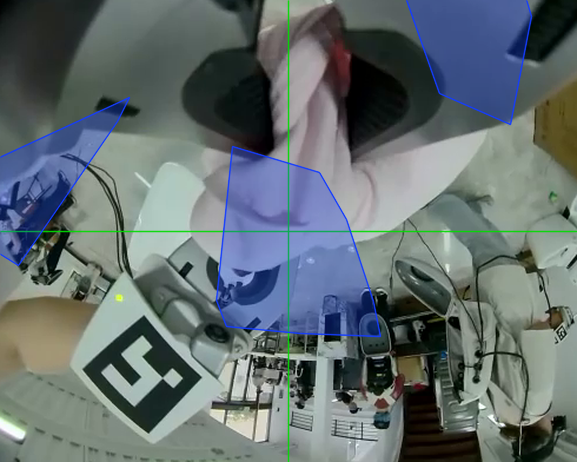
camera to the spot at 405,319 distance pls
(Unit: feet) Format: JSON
{"estimate_ft": 6.1}
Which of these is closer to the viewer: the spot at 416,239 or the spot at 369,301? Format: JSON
{"estimate": "spot at 416,239"}
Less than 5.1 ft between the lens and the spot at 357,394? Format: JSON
{"estimate": false}
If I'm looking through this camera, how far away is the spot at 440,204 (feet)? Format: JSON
{"estimate_ft": 3.2}
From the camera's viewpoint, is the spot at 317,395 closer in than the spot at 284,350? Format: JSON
{"estimate": true}
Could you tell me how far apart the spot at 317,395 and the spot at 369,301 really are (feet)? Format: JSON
{"estimate_ft": 6.1}
